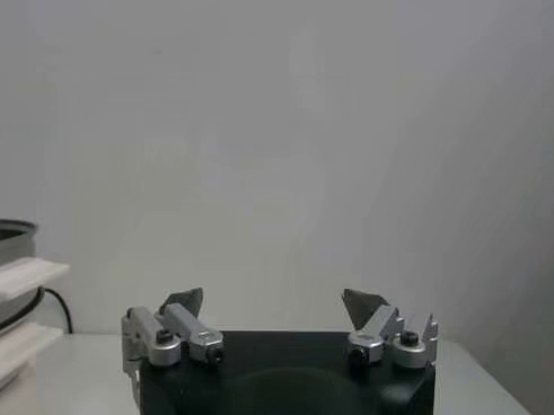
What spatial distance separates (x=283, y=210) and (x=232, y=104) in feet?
0.592

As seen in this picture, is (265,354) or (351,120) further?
(351,120)

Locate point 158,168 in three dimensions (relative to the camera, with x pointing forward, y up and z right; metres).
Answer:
(0.583, 0.062, -0.191)

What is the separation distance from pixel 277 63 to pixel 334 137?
0.138 m

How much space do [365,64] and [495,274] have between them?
36.6cm

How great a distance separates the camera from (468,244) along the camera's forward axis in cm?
56.2

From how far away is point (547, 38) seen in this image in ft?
1.715

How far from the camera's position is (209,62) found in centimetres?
56.3

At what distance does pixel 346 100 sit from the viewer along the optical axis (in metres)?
0.548

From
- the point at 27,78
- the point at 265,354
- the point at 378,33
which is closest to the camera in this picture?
the point at 265,354

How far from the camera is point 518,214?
1.811ft

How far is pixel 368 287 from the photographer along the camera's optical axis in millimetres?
580

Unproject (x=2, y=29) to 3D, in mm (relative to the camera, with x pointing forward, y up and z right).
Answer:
(575, 290, -448)

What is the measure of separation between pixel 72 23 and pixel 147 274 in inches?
16.67

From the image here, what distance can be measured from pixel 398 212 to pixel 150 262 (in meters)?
0.401

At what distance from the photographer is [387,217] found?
0.565 metres

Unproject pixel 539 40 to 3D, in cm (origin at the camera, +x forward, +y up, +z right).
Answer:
(52.3, 22.9, 35.9)

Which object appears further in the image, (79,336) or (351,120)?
(79,336)

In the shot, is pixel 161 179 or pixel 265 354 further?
pixel 161 179

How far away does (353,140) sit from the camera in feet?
1.819

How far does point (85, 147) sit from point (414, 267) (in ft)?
1.822

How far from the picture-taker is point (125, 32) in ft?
1.870

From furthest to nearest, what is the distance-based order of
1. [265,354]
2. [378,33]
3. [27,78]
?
1. [27,78]
2. [378,33]
3. [265,354]
